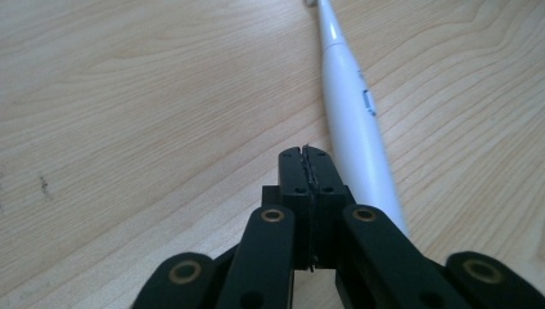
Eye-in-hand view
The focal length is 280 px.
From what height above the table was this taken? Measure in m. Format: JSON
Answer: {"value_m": 0.140}
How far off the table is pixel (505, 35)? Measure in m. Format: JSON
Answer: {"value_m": 0.000}
